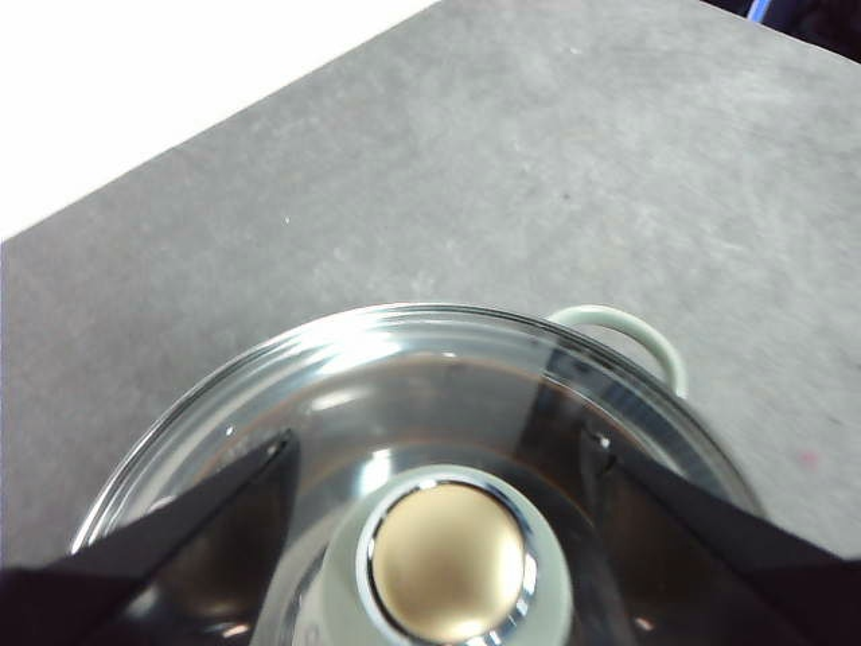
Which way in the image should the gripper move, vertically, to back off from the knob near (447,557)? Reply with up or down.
up
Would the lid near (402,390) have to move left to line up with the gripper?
no
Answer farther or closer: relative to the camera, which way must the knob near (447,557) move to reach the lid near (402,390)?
farther
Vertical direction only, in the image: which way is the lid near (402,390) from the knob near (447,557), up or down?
up
